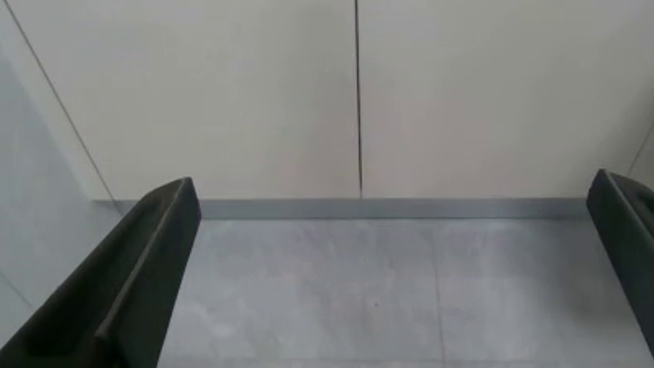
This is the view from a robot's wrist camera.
Query: Give the 3D distance separating the cabinet doors at [367, 47] and the spot at [554, 357].
Options: 11.8cm | 25.4cm | 5.5cm | 54.6cm
Result: 54.6cm
Query: The spot at [554, 357] nearer to the lens than the cabinet doors at [367, 47]?
Options: Yes | No
Result: No
Query: I'm trying to figure out if the spot at [55, 203] or the spot at [500, 231] is closer to the camera. Which?
Options: the spot at [55, 203] | the spot at [500, 231]
Result: the spot at [55, 203]
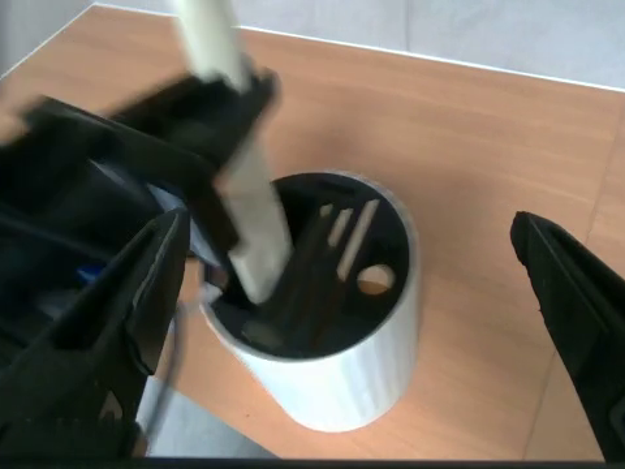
Query: Give the 3D distance separating the holder at [337, 390] and the spot at [399, 417].
Options: 13.9cm | 8.7cm
Result: 13.9cm
Query: The holder at [337, 390] nearer to the lens than the spot at [495, 440]?
Options: Yes | No
Result: Yes
Query: I'm trying to figure out if the spot at [573, 438] or the spot at [498, 103] is closer to the camera. Which?
Options: the spot at [498, 103] | the spot at [573, 438]
Result: the spot at [573, 438]
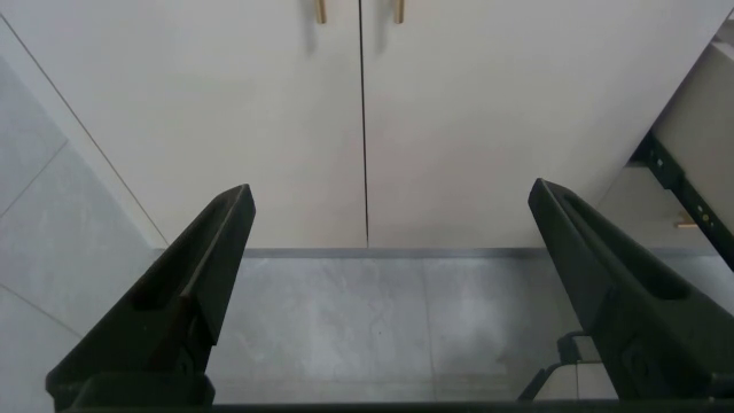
Query: Give the 3D distance separating the cupboard doors at [460, 115] and the tiled floor at [379, 310].
Options: 93.8cm | 48.1cm | 24.6cm | 182.9cm
Result: 48.1cm
Query: The cupboard doors at [460, 115] nearer to the lens than the tiled floor at [379, 310]?
Options: Yes | No
Result: Yes
Query: I'm trying to figure out if the spot at [233, 382] or the spot at [646, 117] is closer to the camera. Which?
Options: the spot at [646, 117] | the spot at [233, 382]
Result: the spot at [646, 117]
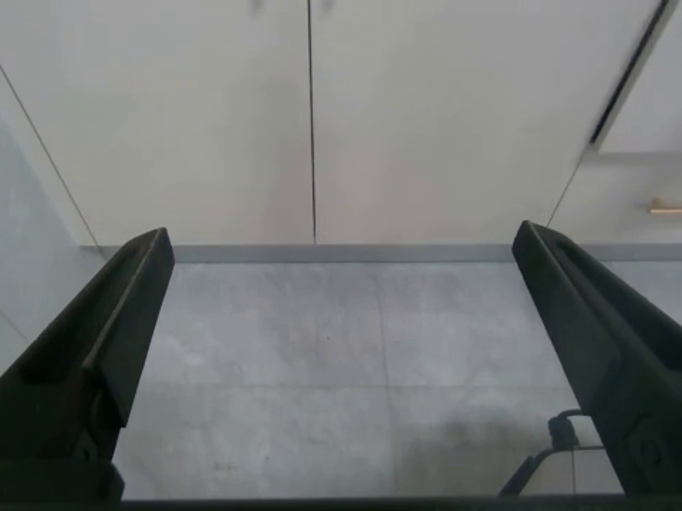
Query: Give the 3D distance separating the spot at [512, 304] and the grey floor at [327, 371].
Options: 23.9cm | 40.0cm
Result: 40.0cm
Query: The grey floor at [327, 371] nearer to the lens than the spot at [330, 80]?
Options: No | Yes
Result: No
Query: I'm trying to figure out if the spot at [574, 85] or the spot at [543, 213] is closer to the camera. Which?
Options: the spot at [574, 85] | the spot at [543, 213]
Result: the spot at [574, 85]
